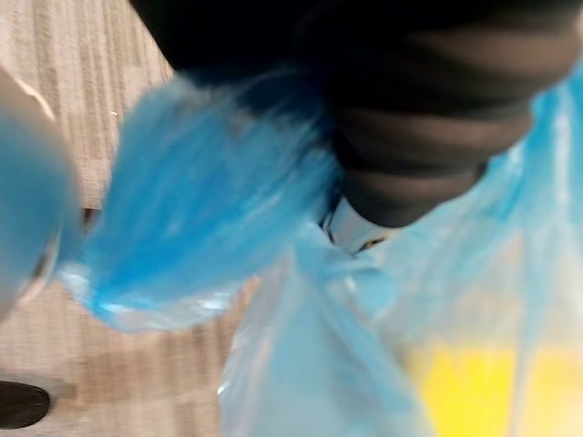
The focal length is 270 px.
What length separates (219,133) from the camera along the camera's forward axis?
7.0cm

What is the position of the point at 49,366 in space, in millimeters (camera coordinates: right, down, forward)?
(-449, 251, 490)

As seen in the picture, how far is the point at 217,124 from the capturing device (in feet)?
0.227

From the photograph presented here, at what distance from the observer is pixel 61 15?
50.1cm

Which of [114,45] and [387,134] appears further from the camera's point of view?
[114,45]

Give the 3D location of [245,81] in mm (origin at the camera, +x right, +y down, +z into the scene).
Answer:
(-13, -35, 65)

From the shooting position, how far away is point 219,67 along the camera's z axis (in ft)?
0.212

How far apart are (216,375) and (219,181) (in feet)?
2.099

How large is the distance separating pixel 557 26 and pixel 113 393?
0.719 m

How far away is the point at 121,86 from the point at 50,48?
4.90 inches

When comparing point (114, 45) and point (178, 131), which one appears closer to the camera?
point (178, 131)

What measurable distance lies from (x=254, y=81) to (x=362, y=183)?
0.115ft

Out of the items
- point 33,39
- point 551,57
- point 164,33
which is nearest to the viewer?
point 551,57

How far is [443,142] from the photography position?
0.051 m

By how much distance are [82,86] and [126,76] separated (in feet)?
0.258

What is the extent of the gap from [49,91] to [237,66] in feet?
2.112

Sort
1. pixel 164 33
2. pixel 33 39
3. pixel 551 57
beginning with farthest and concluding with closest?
pixel 33 39 > pixel 164 33 > pixel 551 57

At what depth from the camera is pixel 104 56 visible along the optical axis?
0.529 metres

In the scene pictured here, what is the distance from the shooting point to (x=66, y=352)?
0.502 m

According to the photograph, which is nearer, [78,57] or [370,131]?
[370,131]

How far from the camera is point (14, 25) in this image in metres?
0.469

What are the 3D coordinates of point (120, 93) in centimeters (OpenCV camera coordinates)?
(-35.0, -26.1, 53.9)

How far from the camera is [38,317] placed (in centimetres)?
48.5
